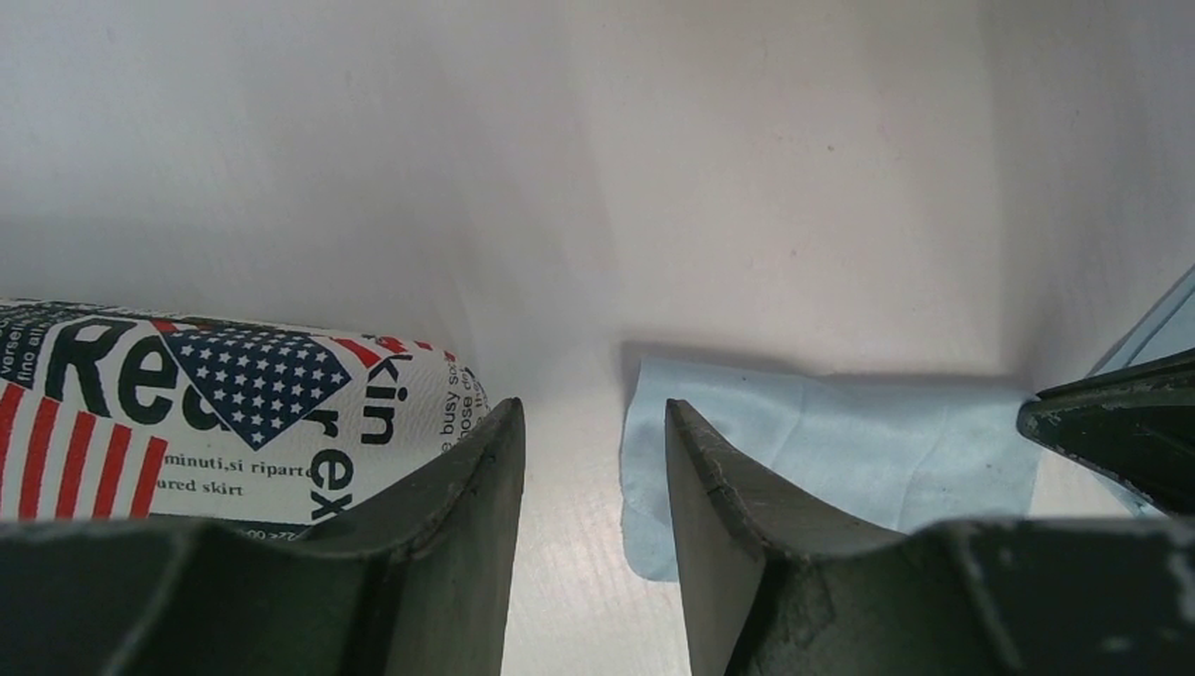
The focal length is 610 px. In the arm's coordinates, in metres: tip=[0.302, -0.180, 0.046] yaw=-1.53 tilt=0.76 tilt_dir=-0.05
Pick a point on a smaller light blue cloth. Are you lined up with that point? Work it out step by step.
Smaller light blue cloth: pixel (911, 454)
Going straight down, the gripper lands at: (584, 385)
Offset right in the picture ≈ 0.107 m
Offset up in the picture ≈ -0.025 m
Picture right, in the arm's axes = (cos(yaw), sin(yaw)) = (cos(-1.53), sin(-1.53)) = (0.041, -0.999)
Picture up, in the arm's axes = (-sin(yaw), cos(yaw)) = (0.999, 0.041)
Move = offset right × picture right + offset up × picture up = 0.107 × (0.041, -0.999) + (-0.025) × (0.999, 0.041) = (-0.021, -0.108) m
Goal = tip + move = (0.302, -0.180) + (-0.021, -0.108) = (0.281, -0.288) m
Length of the move = √((-0.021)² + (-0.108)²) = 0.110 m
Lined up (within 0.02 m)? 0.110 ≥ 0.02, so no
